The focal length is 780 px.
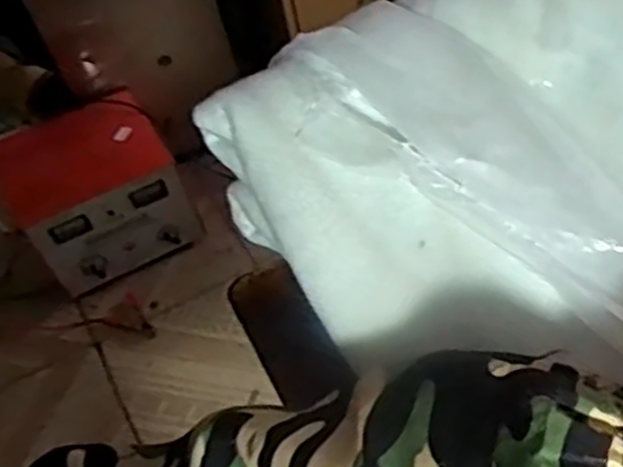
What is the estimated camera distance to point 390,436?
0.271 meters

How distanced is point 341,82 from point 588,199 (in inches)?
4.89

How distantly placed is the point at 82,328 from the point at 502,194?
1206 millimetres

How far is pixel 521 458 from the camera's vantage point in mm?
229

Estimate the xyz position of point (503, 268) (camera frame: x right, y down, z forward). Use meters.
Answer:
(0.081, 0.015, 0.317)

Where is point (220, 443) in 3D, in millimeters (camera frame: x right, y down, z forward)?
(-33, 82, 312)

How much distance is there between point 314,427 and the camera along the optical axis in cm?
29.8

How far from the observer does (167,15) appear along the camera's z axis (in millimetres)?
1417

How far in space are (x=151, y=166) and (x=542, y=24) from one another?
1.044 meters

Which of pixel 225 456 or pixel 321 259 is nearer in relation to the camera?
pixel 225 456

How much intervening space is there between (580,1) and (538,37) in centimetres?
2.9

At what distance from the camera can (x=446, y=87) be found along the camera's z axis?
1.141 ft

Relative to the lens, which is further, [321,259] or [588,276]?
[321,259]

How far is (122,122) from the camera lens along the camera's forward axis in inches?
55.25

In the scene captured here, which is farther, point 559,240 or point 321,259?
point 321,259

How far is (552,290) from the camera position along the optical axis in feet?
1.003

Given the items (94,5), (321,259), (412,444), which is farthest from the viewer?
(94,5)

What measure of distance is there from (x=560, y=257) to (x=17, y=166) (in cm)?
122.2

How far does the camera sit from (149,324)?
1.388 m

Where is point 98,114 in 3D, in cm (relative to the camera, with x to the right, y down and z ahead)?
(-34.8, -20.1, 145.2)

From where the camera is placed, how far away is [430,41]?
36.6 cm

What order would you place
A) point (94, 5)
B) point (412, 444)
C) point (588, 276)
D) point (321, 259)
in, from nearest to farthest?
1. point (412, 444)
2. point (588, 276)
3. point (321, 259)
4. point (94, 5)

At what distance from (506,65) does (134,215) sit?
107.8cm
